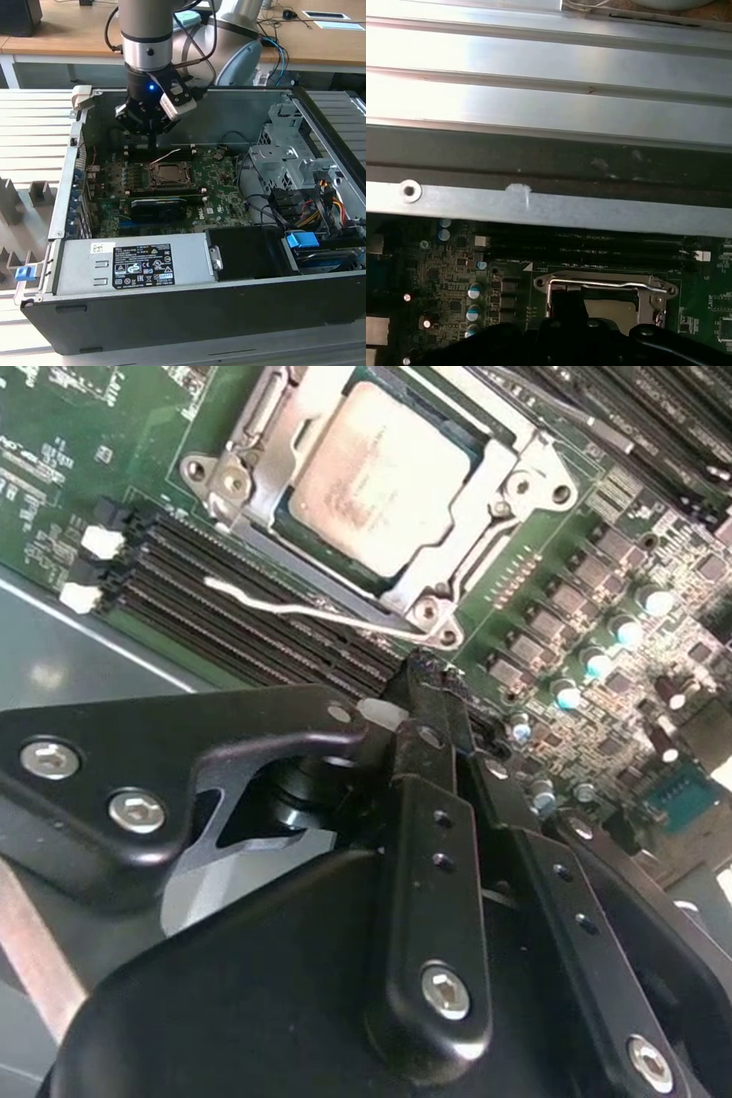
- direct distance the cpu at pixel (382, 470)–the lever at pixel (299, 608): 2.0 inches
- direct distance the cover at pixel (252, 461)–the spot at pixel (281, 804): 4.6 inches
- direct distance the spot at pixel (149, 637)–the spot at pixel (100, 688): 0.9 inches
